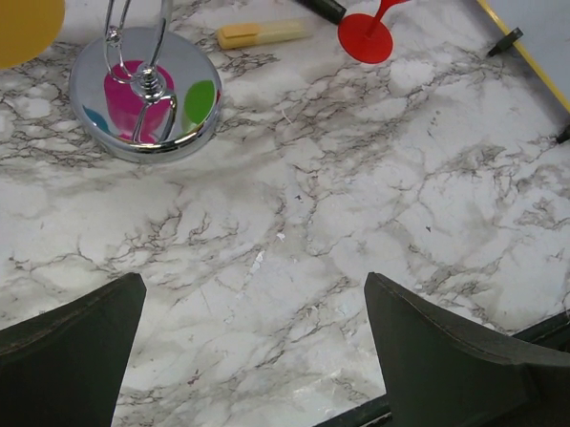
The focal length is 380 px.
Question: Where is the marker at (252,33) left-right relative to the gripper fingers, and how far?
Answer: 14 mm to the left

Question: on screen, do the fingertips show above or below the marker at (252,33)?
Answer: Below

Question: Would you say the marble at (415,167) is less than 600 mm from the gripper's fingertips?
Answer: Yes

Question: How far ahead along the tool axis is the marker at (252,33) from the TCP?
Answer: 354 mm

